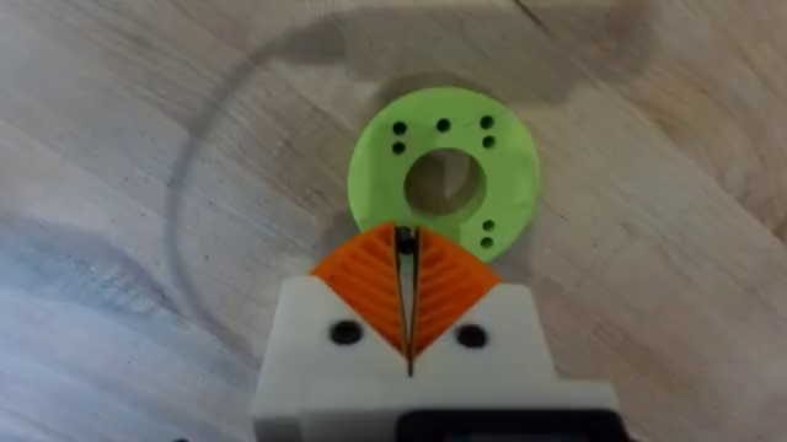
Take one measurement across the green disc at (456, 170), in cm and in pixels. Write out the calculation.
Real span ≈ 8.6 cm
Edges: (355, 145), (538, 191)
Span in pixels = √((538 - 355)² + (191 - 145)²) = 189 px
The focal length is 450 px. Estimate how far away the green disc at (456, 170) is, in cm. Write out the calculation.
Distance from the camera = focal length · real span / span in pixels = 450 · 8.6 / 189 = 20.5 cm
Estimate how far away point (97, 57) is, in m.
0.196
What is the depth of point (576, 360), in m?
0.262
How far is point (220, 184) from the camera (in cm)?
21.7
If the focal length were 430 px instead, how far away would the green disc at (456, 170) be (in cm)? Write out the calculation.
Distance from the camera = focal length · real span / span in pixels = 430 · 8.6 / 189 = 19.6 cm
